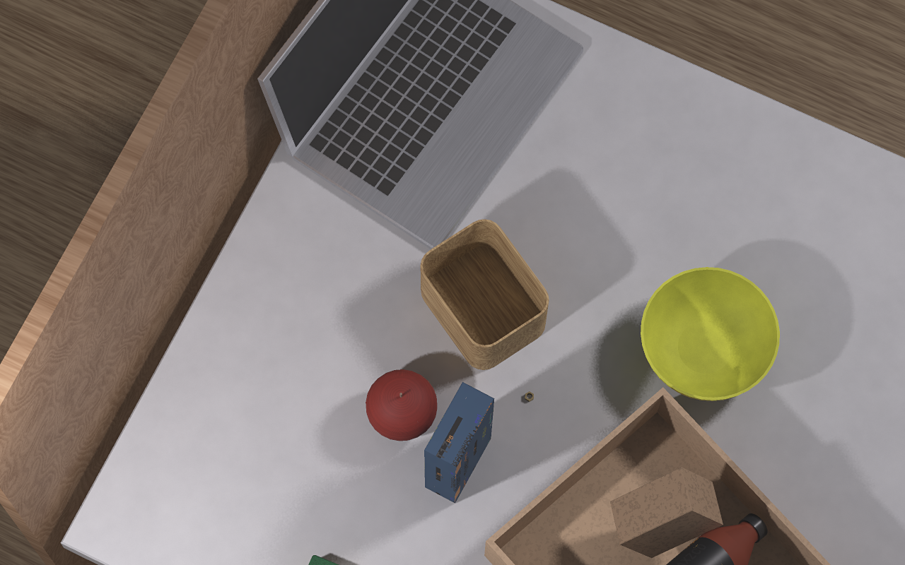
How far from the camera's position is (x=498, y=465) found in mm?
2737

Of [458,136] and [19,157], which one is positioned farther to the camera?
[19,157]

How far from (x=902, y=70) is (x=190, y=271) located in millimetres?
1294

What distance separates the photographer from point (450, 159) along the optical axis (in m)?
2.838

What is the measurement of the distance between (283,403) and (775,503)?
22.05 inches

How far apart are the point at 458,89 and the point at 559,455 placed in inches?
17.77

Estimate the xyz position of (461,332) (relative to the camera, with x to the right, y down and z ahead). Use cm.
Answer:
(1.0, 5.5, 270.5)

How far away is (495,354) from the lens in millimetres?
2726

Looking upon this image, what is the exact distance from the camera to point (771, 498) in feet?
8.948

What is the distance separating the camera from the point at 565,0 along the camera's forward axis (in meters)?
3.655

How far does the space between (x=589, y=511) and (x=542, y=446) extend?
9.0 cm

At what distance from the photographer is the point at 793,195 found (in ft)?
9.317

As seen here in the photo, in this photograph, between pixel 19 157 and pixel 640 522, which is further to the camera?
pixel 19 157

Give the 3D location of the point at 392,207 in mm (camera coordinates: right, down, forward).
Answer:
(-69, -86, 2819)

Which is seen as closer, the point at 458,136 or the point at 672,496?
the point at 672,496

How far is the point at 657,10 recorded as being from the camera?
11.978 feet

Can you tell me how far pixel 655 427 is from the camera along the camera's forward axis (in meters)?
2.749
